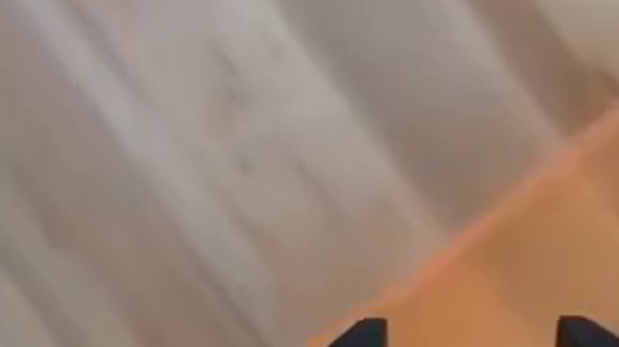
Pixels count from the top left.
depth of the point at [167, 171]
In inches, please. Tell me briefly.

Looks like 8.3 inches.

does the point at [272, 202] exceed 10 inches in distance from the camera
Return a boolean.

false

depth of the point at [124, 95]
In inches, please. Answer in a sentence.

I'd say 8.4 inches.

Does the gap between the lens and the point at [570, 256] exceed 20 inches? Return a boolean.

false

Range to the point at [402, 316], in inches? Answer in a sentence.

It's roughly 8.1 inches from the lens.

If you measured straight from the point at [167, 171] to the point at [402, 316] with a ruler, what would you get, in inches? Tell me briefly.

About 3.1 inches.

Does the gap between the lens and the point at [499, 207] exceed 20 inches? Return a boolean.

false

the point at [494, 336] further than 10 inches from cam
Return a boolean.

false

